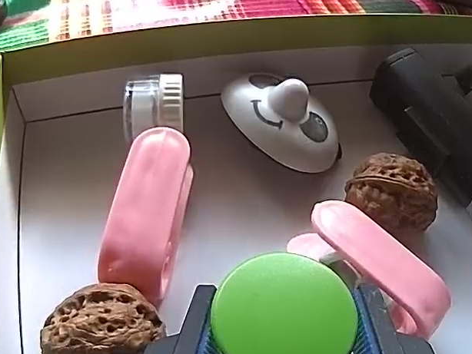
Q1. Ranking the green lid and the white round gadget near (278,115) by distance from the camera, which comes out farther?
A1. the white round gadget

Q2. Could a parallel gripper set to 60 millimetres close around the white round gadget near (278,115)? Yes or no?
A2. yes

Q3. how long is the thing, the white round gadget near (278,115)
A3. 42 millimetres

